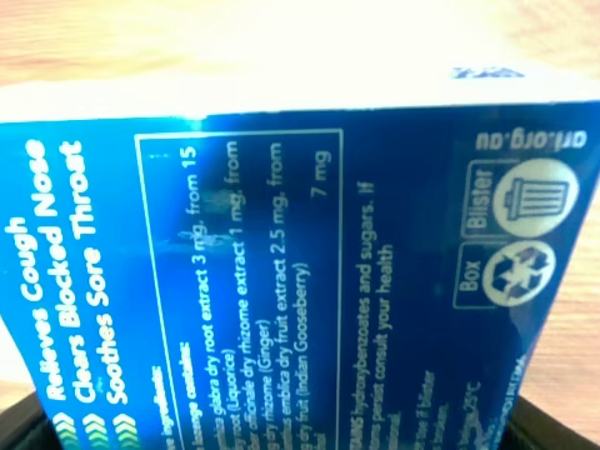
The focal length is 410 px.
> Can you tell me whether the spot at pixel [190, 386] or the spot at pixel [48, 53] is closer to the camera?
the spot at pixel [190, 386]
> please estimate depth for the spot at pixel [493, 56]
273 mm
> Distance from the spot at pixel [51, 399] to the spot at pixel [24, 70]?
344 mm
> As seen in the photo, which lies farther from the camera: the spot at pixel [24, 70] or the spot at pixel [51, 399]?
the spot at pixel [24, 70]
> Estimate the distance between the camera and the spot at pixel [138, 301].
54 mm
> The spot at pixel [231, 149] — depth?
46 mm
